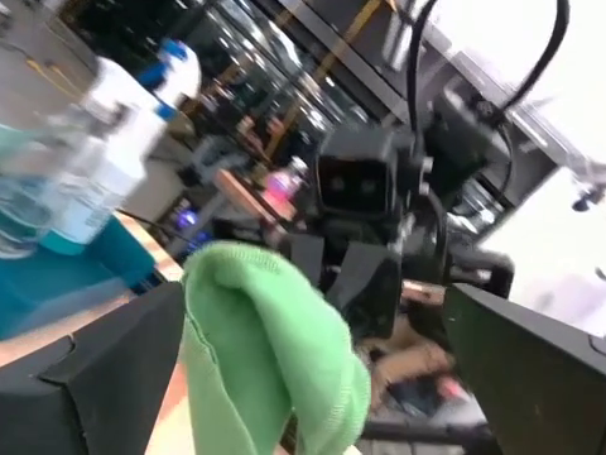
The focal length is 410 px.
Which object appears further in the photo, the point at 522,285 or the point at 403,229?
the point at 522,285

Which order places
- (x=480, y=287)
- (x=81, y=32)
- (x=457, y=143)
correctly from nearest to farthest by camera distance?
1. (x=480, y=287)
2. (x=457, y=143)
3. (x=81, y=32)

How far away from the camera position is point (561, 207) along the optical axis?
4.461 metres

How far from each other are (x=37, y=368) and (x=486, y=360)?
86mm

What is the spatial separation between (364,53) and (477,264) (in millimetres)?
4599

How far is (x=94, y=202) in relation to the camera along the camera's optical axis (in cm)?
52.5

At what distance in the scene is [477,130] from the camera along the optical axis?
27.7 centimetres

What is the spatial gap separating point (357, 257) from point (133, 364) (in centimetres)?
16.7

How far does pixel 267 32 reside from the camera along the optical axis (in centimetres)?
454.7

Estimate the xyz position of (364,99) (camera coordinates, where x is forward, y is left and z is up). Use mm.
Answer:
(4489, -660, 1391)

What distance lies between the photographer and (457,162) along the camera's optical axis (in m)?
0.282

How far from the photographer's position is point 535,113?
4.207m

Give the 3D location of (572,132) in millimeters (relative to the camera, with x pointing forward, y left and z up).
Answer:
(3970, -2545, 901)

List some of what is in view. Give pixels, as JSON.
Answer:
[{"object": "cloth", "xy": [269, 341]}]

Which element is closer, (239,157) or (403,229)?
(403,229)

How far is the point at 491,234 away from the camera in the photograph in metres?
4.665

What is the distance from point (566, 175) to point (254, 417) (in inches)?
206.61

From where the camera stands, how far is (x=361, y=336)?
23.6 cm
